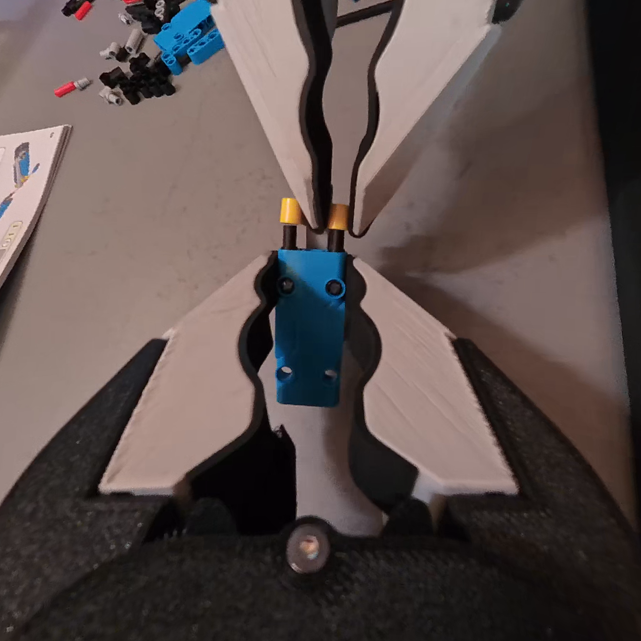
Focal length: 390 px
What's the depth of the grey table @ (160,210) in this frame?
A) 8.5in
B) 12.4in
A) 8.5in

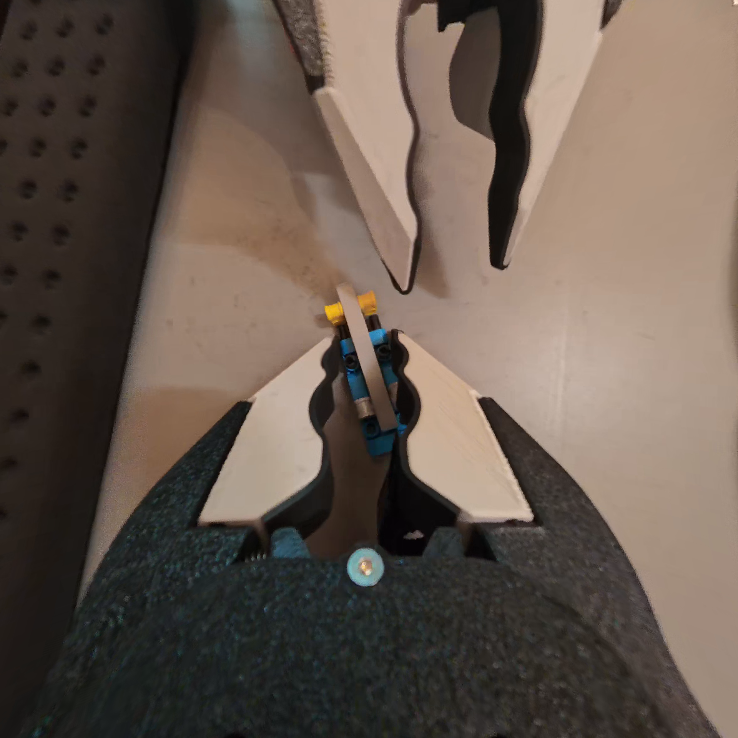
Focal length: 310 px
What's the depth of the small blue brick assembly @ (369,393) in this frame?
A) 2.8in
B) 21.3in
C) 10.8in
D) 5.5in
D) 5.5in

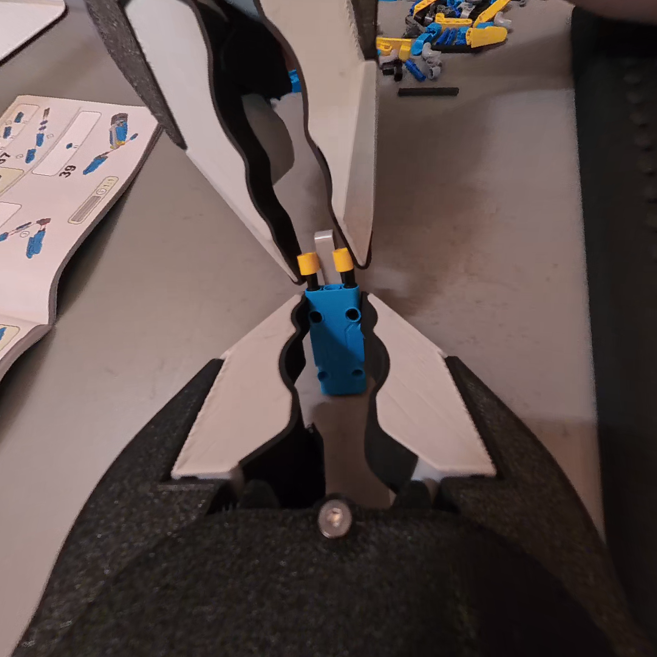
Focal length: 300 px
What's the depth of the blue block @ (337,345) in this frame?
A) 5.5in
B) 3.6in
A) 5.5in

